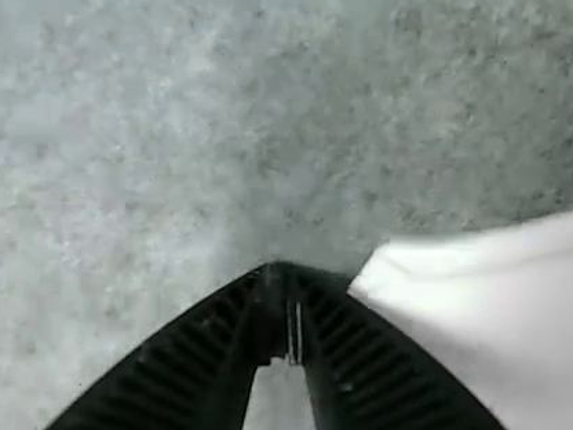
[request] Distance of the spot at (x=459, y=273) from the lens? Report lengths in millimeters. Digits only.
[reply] 112
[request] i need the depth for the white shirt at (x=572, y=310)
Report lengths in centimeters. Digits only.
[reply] 11.2
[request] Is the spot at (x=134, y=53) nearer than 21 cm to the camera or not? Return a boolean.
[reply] True
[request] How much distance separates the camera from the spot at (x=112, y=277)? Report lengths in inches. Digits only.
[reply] 4.6
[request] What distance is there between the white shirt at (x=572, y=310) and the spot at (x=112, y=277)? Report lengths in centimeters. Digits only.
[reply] 8.4
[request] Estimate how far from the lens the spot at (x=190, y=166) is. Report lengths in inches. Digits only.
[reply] 4.2
